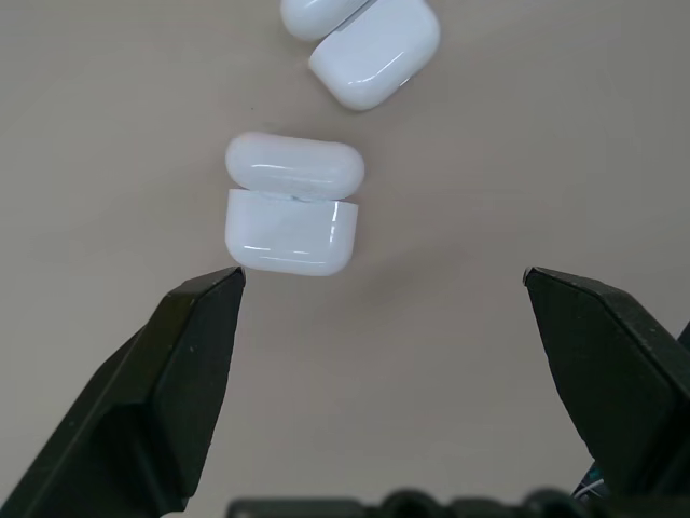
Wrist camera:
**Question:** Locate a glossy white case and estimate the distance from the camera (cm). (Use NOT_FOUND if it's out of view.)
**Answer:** (290, 205), 14 centimetres

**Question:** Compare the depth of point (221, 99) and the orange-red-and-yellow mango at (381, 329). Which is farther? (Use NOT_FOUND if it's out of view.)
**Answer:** NOT_FOUND

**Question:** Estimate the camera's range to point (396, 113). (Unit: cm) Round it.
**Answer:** ~17 centimetres

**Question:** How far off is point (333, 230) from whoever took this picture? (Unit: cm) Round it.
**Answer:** ~15 centimetres

